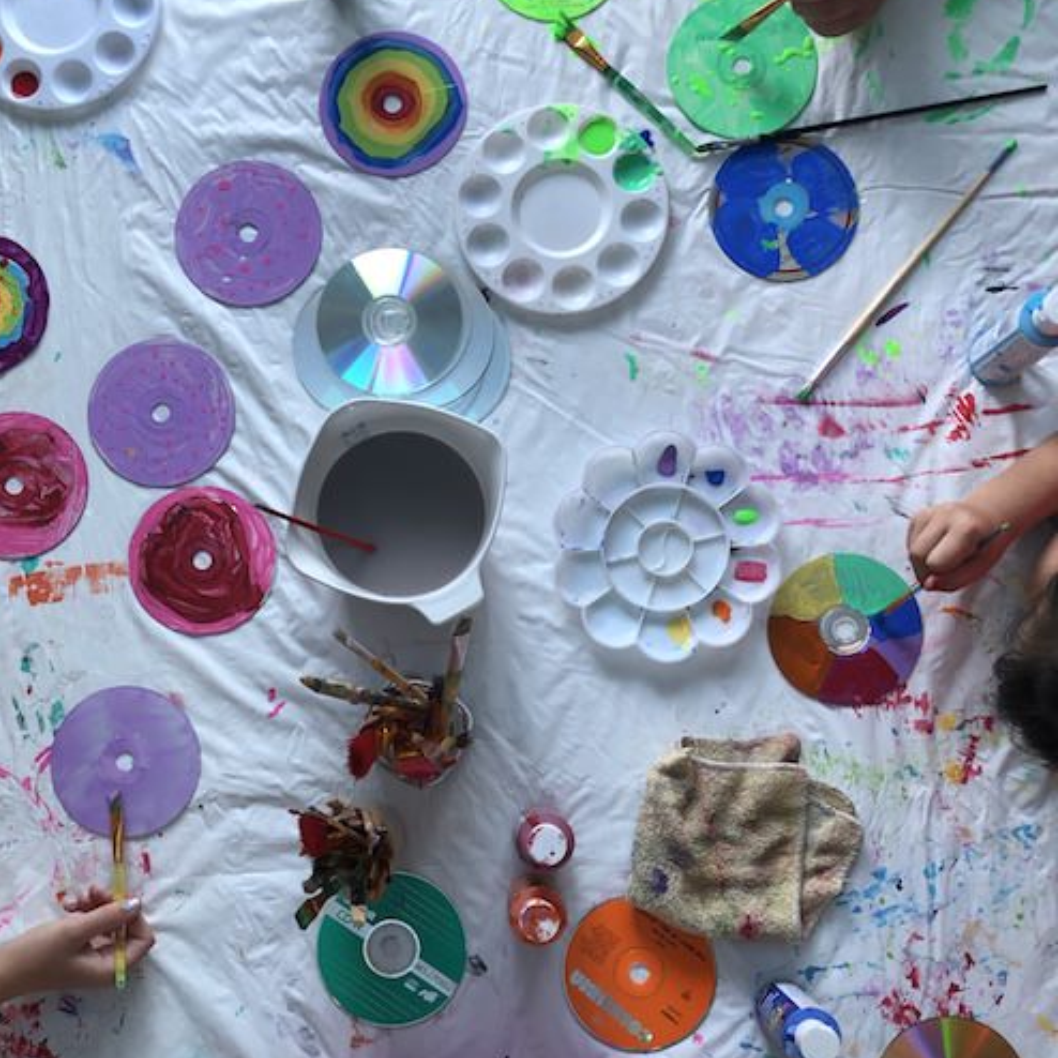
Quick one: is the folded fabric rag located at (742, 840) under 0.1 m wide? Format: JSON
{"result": false}

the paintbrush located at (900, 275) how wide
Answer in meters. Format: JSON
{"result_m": 0.01}

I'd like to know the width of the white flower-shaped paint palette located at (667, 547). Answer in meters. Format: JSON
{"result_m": 0.18}

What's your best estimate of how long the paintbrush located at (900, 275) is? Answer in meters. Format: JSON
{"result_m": 0.28}

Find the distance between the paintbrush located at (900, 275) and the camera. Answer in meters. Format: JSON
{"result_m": 1.38}

